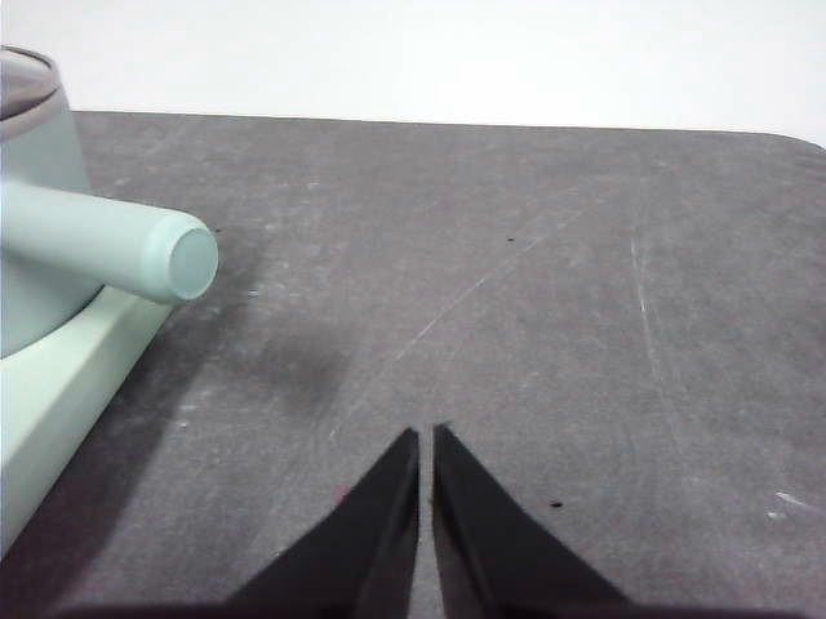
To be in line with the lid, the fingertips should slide 158 millimeters left.
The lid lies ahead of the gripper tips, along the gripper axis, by 147 millimeters.
